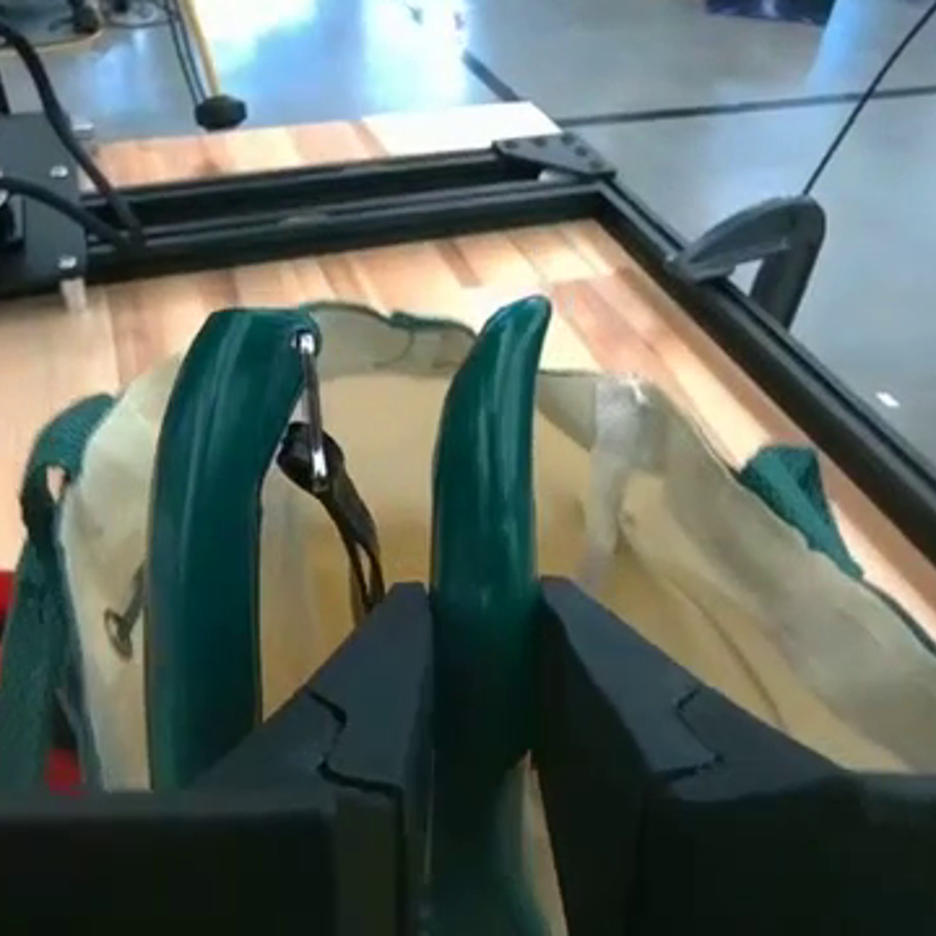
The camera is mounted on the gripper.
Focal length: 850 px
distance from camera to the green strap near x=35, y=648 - 16.6 centimeters
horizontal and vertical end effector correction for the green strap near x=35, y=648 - 8.1 centimeters to the left / 3.5 centimeters down
